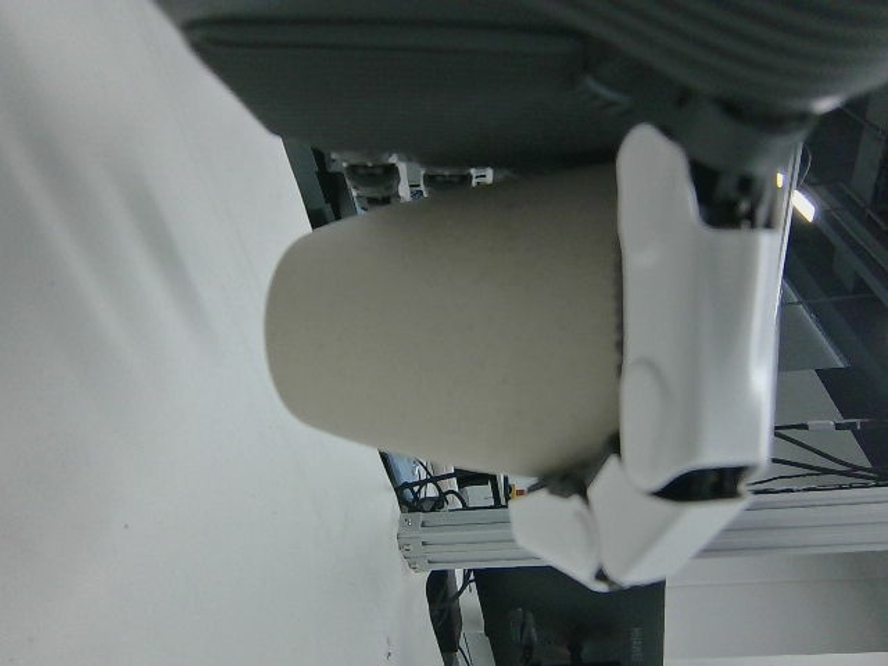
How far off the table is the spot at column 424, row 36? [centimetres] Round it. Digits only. 16
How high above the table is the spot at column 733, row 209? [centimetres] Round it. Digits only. 20
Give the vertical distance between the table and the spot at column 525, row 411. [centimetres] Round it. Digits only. 17
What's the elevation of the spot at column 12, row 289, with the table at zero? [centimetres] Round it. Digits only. 0
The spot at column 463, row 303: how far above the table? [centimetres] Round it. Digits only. 16
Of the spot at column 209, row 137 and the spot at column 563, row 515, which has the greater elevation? spot at column 563, row 515
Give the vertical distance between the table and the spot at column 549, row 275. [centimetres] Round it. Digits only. 17
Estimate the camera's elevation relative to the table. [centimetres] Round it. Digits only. 17
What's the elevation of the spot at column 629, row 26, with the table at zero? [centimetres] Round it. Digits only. 18
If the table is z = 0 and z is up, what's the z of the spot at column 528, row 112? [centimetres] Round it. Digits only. 17
